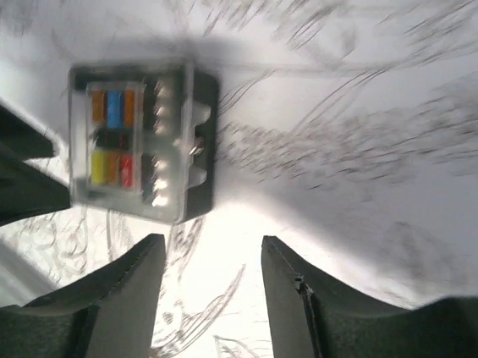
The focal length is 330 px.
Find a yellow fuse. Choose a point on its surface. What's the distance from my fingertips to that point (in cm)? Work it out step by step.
Where the fingertips would meet: at (204, 242), depth ≈ 14.9 cm
Yellow fuse: at (99, 157), depth ≈ 19.5 cm
Forward = object depth − fingertip depth = 19.5 − 14.9 = 4.6 cm
Right of the fingertips ≈ -6.4 cm
Down from the fingertips ≈ -4.4 cm
Distance = √(forward² + right² + down²) = √(4.6² + (-6.4)² + (-4.4)²) = 9.0 cm
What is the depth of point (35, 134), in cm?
23.3
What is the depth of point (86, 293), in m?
0.08
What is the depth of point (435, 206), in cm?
15.2
